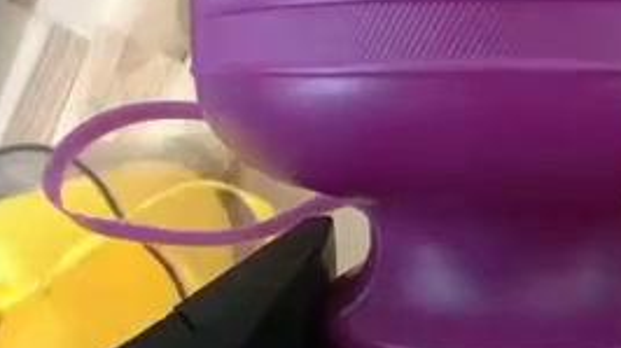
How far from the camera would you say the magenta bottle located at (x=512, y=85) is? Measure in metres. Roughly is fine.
About 0.07m from the camera.
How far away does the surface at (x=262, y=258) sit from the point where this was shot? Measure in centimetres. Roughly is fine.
The depth is 9cm.
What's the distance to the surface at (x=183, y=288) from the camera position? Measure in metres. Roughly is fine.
0.28m.
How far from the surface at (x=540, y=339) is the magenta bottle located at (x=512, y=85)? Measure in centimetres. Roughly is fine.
That's roughly 3cm.
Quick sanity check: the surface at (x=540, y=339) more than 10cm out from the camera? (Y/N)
N.
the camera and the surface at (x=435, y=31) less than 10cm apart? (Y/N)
Y.
